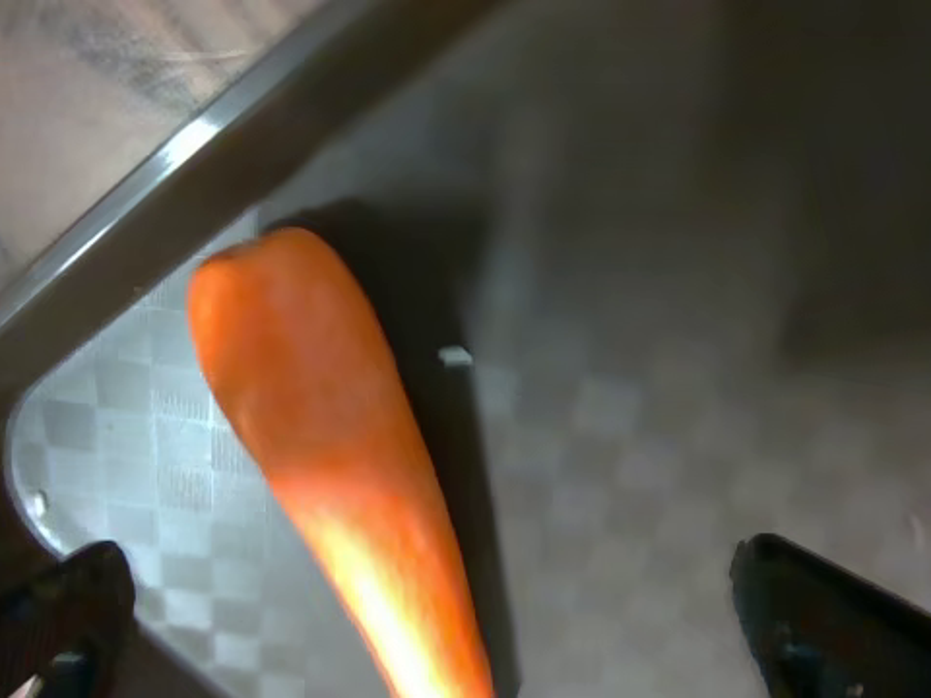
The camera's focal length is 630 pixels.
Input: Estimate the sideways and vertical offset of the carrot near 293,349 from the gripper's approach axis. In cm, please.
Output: Left 2.2 cm, up 2.6 cm.
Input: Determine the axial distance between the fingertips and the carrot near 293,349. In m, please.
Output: 0.023 m.
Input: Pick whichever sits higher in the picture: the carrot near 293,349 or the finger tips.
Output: The carrot near 293,349.
